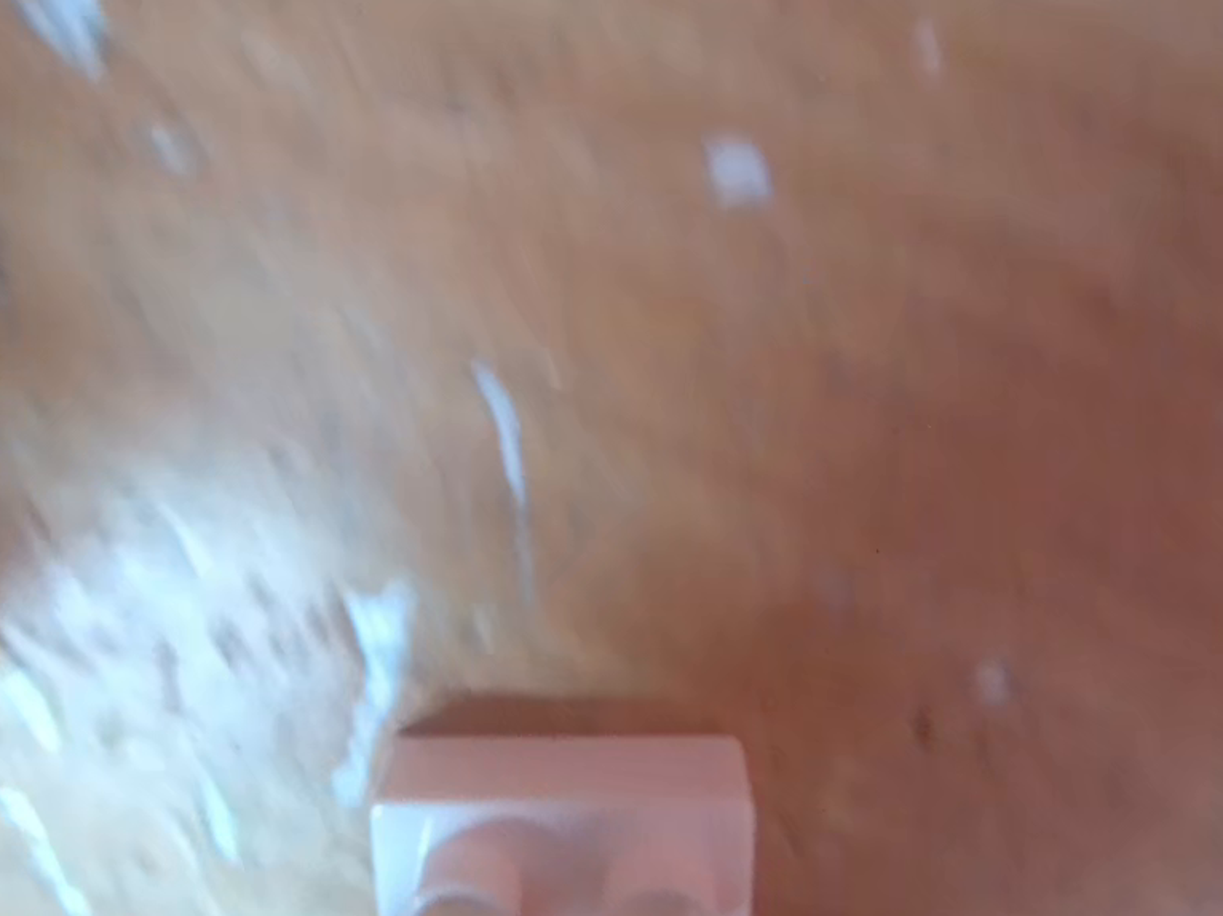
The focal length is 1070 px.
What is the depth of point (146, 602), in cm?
9.4
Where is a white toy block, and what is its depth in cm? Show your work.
Pixel: (561, 851)
Edge pixels: (374, 860), (752, 860)
Size in pixels = 752 − 374 = 378 px
Real size ≈ 3.2 cm
Distance = focal length × real size / size in pixels = 1070 × 3.2 / 378 = 9.1 cm
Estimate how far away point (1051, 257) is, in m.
0.082
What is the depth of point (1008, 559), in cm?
9.0
